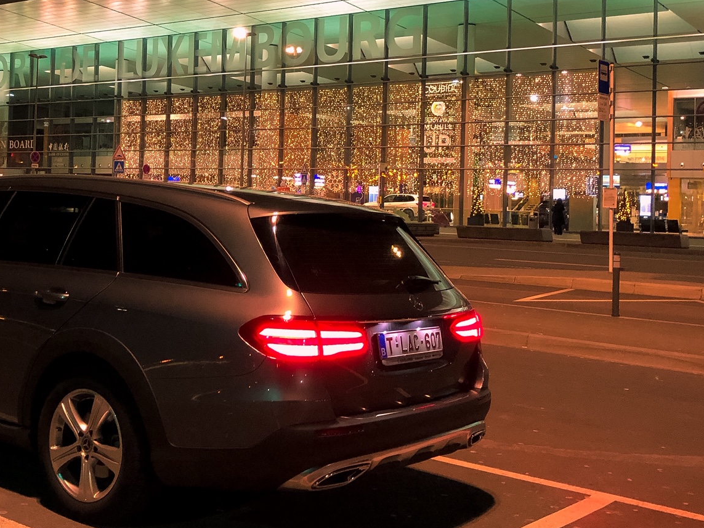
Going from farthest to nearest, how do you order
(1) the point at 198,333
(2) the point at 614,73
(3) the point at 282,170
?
(3) the point at 282,170 > (2) the point at 614,73 > (1) the point at 198,333

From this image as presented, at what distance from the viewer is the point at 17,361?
469 cm

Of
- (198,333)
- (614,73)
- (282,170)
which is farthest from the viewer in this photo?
(282,170)

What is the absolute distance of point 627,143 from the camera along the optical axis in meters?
37.3

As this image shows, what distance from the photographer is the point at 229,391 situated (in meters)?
4.09

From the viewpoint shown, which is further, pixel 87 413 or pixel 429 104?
pixel 429 104

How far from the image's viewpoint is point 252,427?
4052mm

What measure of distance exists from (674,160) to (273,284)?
34.7 m

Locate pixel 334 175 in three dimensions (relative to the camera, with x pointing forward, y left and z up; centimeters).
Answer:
(4254, 79, 389)

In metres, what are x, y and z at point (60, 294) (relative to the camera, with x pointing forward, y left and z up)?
(4.61, 1.41, -0.15)

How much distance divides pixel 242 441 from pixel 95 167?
153 feet

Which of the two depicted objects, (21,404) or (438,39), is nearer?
(21,404)

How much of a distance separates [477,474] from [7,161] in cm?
5005

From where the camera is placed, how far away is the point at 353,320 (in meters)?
4.30

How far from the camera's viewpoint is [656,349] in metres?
10.4

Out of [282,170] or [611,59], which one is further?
[282,170]

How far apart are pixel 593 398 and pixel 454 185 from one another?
32.5 metres

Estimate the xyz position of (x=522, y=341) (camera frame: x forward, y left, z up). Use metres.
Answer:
(10.87, -1.83, -0.82)

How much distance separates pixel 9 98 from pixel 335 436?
52057 millimetres

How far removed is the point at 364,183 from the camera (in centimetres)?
4202

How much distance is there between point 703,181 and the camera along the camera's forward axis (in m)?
36.2

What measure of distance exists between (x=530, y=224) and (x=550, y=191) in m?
1.50

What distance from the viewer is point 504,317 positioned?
39.9ft
